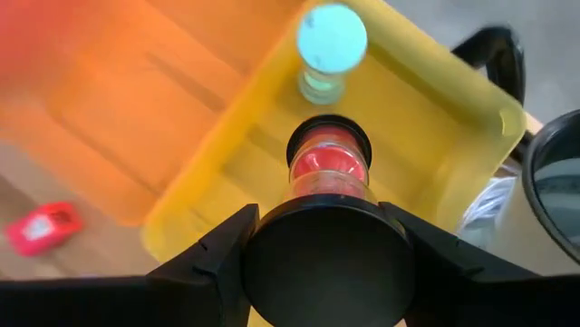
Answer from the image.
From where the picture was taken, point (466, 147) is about 273 millimetres away.
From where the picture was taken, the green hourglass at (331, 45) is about 183 millimetres away.
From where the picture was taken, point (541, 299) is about 43 millimetres away.
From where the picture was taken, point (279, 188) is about 284 millimetres away.
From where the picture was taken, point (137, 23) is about 284 millimetres away.
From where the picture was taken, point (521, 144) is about 227 millimetres away.
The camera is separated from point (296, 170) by 119 millimetres.
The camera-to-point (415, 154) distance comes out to 282 millimetres.
